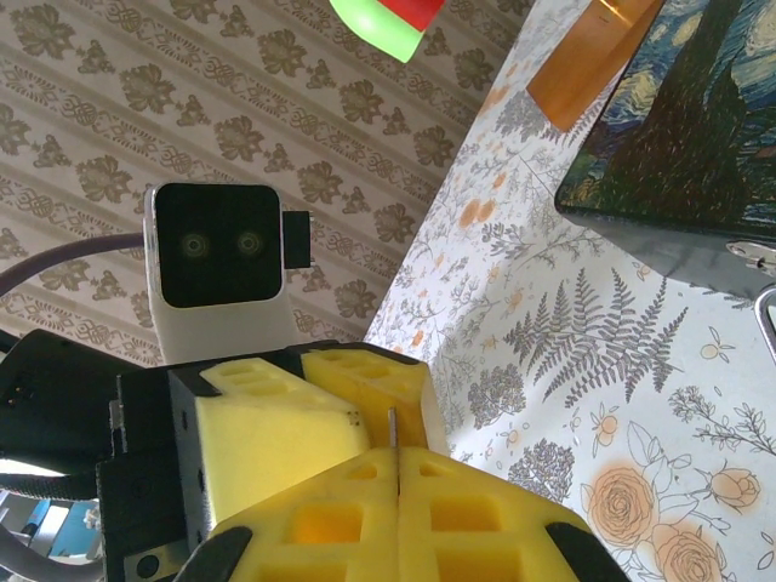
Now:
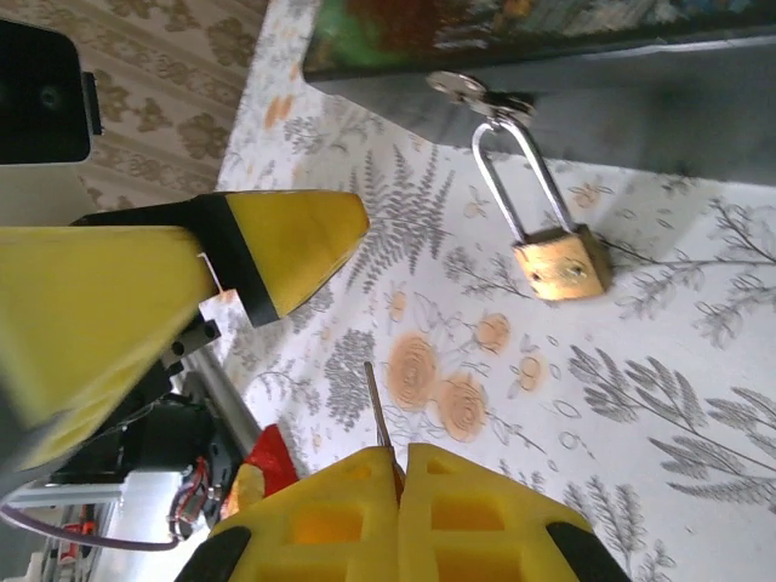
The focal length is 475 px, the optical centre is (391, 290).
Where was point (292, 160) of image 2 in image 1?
[489, 261]
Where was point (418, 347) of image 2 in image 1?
[632, 479]
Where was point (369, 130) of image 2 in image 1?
[582, 249]
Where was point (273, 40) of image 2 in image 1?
[477, 150]
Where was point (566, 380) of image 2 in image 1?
out of view
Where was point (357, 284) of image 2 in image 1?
[556, 396]
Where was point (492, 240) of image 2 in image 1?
[737, 388]
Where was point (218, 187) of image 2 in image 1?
[401, 270]
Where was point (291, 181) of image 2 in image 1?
[486, 280]
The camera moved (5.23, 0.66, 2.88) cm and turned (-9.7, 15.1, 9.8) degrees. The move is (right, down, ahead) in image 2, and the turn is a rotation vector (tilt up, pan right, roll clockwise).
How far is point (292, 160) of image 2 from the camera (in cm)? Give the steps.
Same point in image 1: (489, 261)
Lens distortion: small
With the camera's turn undone = (489, 261) rotated by (9.7, -15.1, -9.8) degrees = (350, 174)
Disparity in x = 350 - 292 = 58 px
Pixels from centre = 350 - 391 = -41 px
Depth = (focal length * move right - pixels from centre * move ahead) / disparity = (475 * 5.23 - (-41) * 2.88) / 58 = (2484.25 - (-118.08)) / 58 = 2602.33 / 58 = 44.9 cm
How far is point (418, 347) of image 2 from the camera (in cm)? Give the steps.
Same point in image 1: (632, 479)
Lens distortion: small
With the camera's turn undone = (632, 479) rotated by (9.7, -15.1, -9.8) degrees = (502, 351)
Disparity in x = 502 - 418 = 84 px
Pixels from centre = 502 - 391 = 111 px
Depth = (focal length * move right - pixels from centre * move ahead) / disparity = (475 * 5.23 - 111 * 2.88) / 84 = (2484.25 - 319.68) / 84 = 2164.57 / 84 = 25.8 cm
